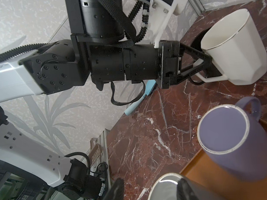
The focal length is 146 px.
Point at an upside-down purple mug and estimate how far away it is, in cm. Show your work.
Position in the image: (235, 141)
Edge pixels: (207, 153), (266, 133)
Apparent span = √((266 - 207)² + (153 - 133)²) = 62 px
Real span ≈ 8.4 cm
Distance = focal length · real span / apparent span = 146 · 8.4 / 62 = 19.8 cm
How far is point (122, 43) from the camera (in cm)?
22.3
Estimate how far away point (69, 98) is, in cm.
66.5
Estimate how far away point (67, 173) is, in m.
0.410
